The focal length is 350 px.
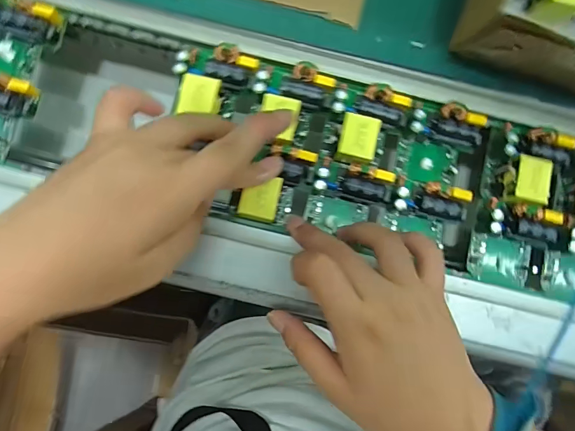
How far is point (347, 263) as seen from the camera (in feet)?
0.664

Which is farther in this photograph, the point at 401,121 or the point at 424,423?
the point at 401,121

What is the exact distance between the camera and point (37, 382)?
54.7 cm

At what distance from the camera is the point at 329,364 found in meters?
0.207

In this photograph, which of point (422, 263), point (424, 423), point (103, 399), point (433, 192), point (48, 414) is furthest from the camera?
point (103, 399)

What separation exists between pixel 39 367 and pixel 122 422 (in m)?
0.251

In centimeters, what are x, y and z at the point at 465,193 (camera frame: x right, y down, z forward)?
(12.3, -1.5, 25.1)

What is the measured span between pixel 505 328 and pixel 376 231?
4.56 inches

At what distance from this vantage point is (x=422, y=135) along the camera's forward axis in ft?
0.844

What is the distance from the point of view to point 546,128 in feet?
0.825

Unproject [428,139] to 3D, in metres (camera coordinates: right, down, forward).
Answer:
(0.100, -0.055, 0.257)

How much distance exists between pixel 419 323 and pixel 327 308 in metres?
0.050

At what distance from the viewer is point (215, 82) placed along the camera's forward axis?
9.07 inches

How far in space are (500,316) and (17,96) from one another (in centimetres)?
35.3

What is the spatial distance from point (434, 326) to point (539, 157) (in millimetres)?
144

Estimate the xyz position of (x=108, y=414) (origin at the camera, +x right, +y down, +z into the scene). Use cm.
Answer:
(-36.2, 40.2, 70.5)

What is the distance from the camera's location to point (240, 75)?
0.784ft

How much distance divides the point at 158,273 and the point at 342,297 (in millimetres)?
99

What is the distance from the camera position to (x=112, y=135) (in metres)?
0.180

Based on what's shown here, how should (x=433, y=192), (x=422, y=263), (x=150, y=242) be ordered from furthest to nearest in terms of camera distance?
(x=433, y=192), (x=422, y=263), (x=150, y=242)

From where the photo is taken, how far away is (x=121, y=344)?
727 mm
